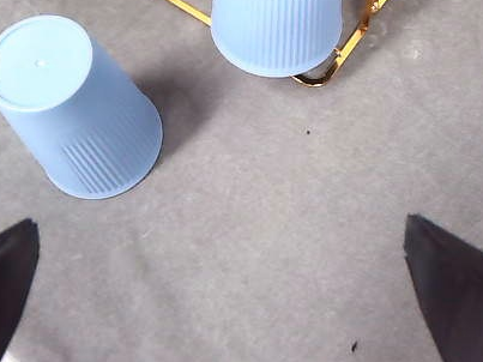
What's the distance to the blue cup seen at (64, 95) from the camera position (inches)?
10.2 in.
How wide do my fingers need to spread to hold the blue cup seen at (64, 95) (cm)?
Looks like 6.5 cm.
